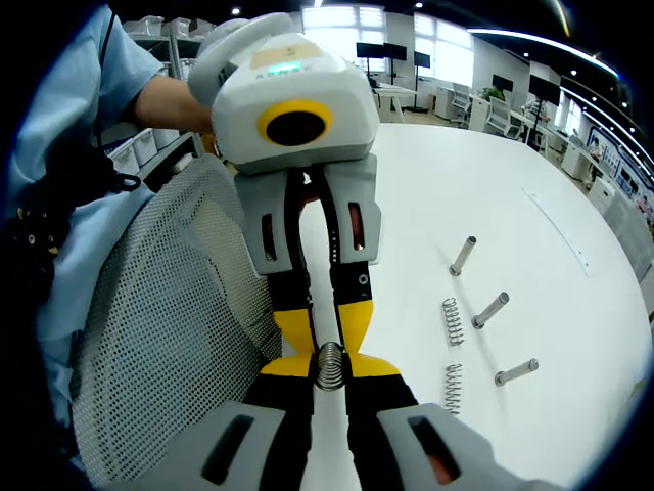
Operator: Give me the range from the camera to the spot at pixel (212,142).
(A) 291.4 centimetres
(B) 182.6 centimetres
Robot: (B)
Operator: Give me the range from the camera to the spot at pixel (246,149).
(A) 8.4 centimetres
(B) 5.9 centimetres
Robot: (A)
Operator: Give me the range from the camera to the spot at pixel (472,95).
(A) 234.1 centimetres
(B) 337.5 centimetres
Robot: (A)
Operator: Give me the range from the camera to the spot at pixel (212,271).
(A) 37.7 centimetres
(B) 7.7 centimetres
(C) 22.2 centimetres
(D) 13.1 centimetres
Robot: (C)
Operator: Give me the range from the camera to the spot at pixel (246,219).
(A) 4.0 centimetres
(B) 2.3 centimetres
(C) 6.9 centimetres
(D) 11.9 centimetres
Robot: (D)
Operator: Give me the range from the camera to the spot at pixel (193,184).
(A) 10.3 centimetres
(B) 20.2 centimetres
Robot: (B)
